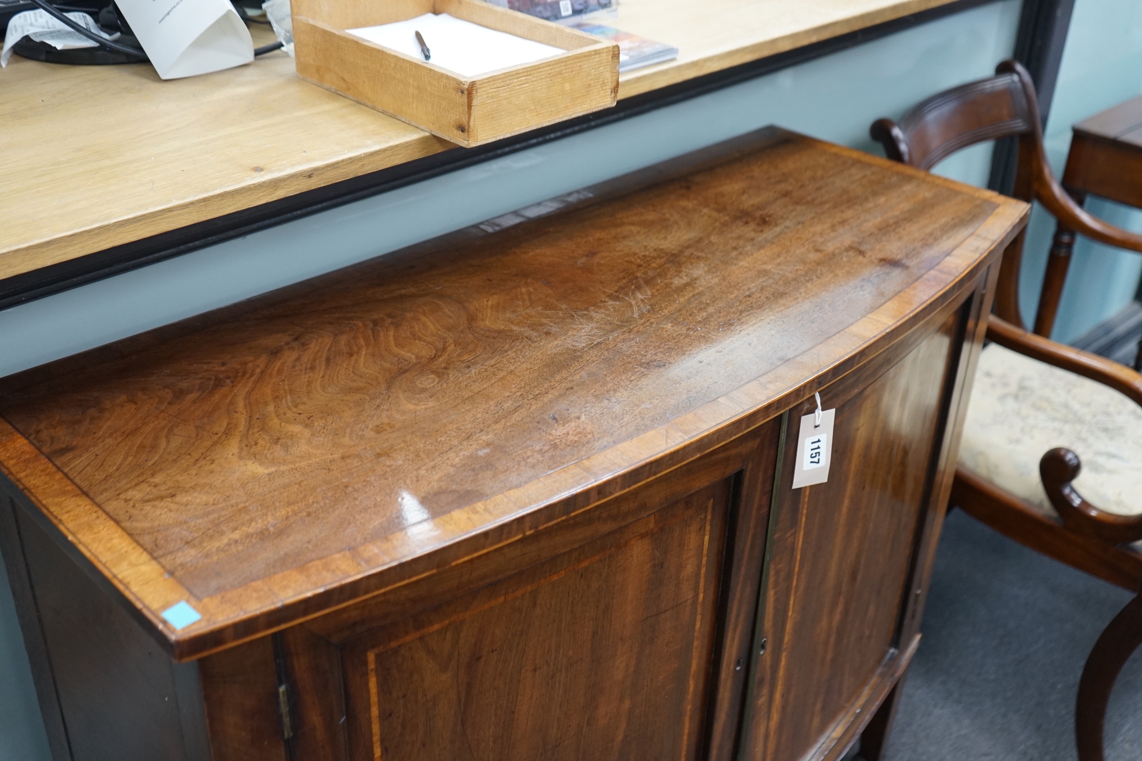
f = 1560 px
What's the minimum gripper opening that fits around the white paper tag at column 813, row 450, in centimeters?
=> 3.6 centimeters
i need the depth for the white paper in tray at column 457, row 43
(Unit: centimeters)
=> 165.3 centimeters
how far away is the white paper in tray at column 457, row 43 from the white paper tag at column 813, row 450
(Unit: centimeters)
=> 57.0 centimeters
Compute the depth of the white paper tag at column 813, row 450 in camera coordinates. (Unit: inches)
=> 63.1 inches
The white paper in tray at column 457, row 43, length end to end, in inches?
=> 9.0 inches
